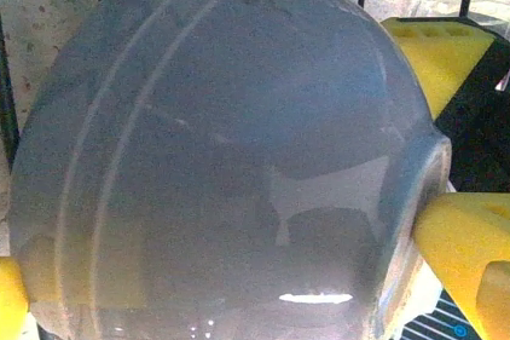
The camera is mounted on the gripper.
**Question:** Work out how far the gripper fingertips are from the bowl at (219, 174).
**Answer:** about 29 mm

